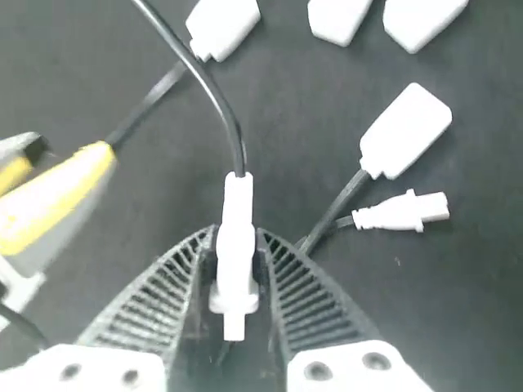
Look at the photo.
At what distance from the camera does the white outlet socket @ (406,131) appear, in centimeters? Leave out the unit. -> 21.8
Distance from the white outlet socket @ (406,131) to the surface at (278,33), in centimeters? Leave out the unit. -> 11.8
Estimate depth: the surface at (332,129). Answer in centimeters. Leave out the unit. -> 24.8
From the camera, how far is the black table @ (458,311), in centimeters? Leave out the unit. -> 21.3
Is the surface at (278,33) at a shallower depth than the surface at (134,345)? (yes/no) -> No.
